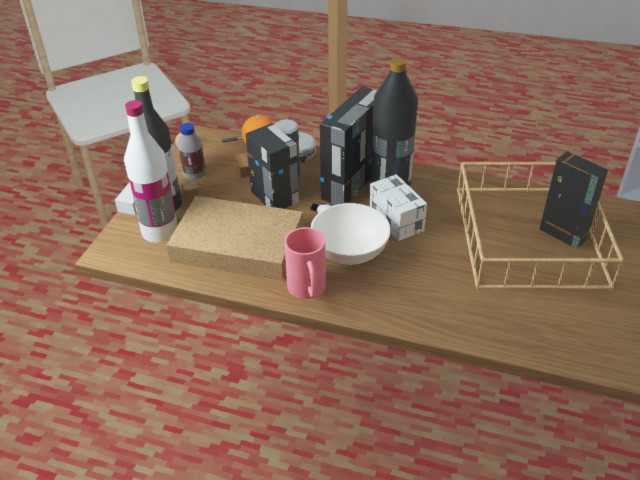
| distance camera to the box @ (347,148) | 1.47 m. |
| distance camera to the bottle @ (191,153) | 1.60 m. |
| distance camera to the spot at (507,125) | 3.38 m. |
